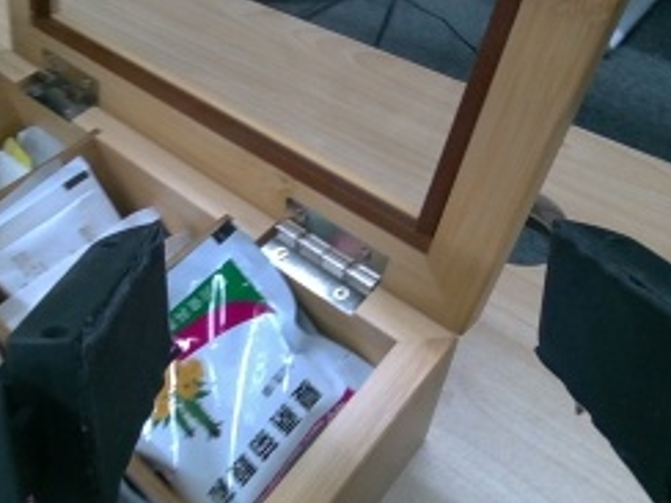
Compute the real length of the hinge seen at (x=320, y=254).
~37 mm.
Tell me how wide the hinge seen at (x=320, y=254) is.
~21 mm.
